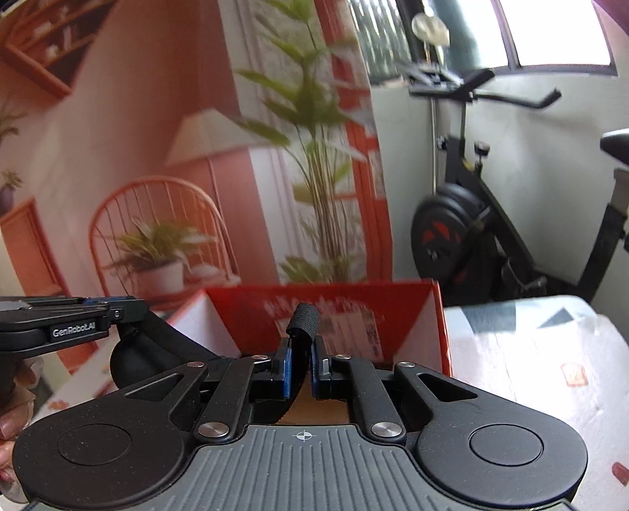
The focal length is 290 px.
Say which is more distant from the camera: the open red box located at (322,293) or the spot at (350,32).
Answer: the spot at (350,32)
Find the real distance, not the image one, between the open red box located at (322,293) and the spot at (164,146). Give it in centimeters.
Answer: 61.0 centimetres
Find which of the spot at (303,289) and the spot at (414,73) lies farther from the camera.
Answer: the spot at (414,73)
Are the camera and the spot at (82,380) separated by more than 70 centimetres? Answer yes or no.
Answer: no
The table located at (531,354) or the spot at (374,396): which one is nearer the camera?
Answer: the spot at (374,396)
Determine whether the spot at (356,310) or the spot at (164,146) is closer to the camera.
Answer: the spot at (356,310)
